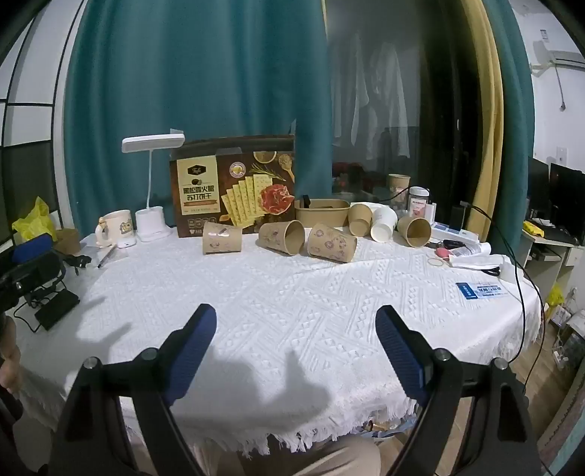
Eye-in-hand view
Compared with point (445, 182), is the cracker box located at (235, 191) closer to the camera? Return a boolean.
True
The card located at (479, 290) and the brown paper bowl located at (323, 211): which one is nearer to the camera?
The card
Which is more close to camera, point (312, 136) or point (267, 340)?
Point (267, 340)
What distance is point (228, 360) from the camera at in centimeters?
23.4 centimetres
Looking at this photo, what's the depth of point (207, 226) in centimeters?
47.2 centimetres
Could you check which is nearer to the camera, point (355, 243) or point (377, 184)?
Point (355, 243)
Q: distance between the cracker box located at (235, 191) and the brown paper bowl located at (323, 211) in centimeters?
24.6 centimetres
